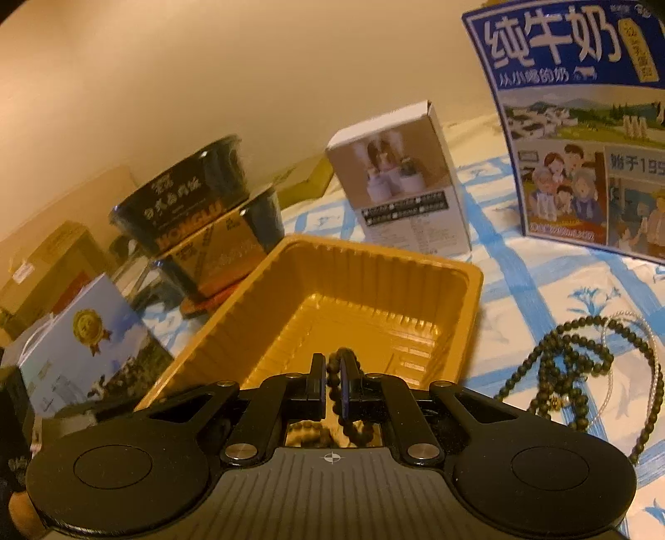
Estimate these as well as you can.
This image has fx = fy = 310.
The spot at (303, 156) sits 112.5 centimeters from the camera.
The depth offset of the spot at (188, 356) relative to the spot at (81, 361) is -4.3 centimeters.
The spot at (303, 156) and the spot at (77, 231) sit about 87.0 centimeters from each other.
